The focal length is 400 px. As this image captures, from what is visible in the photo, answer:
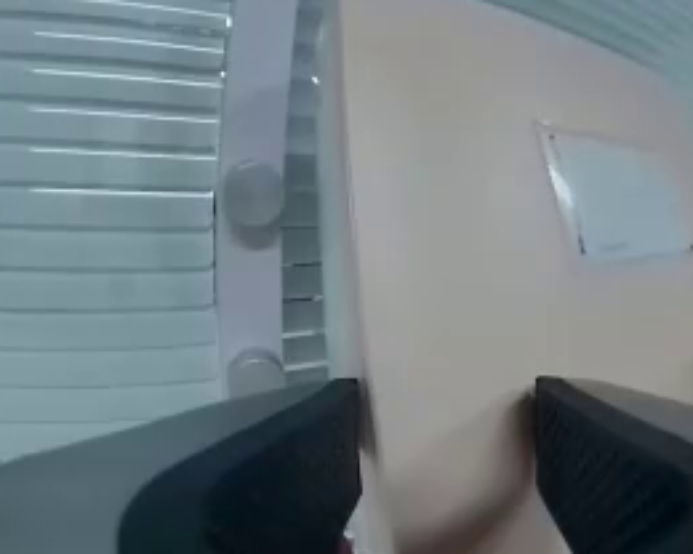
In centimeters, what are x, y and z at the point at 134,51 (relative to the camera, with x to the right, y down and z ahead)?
(-12.2, -11.5, 19.4)

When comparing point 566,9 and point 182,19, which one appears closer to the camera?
point 182,19

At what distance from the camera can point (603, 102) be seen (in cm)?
12.8

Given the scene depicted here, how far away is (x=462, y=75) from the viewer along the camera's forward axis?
117mm

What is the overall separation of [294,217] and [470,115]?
0.143m

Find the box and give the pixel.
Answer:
(491,251)

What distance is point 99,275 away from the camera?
0.218 meters

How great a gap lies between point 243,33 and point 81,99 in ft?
0.314

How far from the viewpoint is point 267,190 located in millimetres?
200

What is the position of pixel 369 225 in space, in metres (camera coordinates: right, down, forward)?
(0.006, -0.014, 0.109)

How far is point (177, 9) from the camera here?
7.64 inches

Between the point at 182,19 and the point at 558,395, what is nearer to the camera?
the point at 558,395

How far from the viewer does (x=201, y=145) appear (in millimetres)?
218

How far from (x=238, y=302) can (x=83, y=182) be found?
10.5 cm

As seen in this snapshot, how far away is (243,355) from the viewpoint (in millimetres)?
220

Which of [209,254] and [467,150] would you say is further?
[209,254]

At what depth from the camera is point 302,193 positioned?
238mm

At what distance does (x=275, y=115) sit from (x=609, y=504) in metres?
0.203
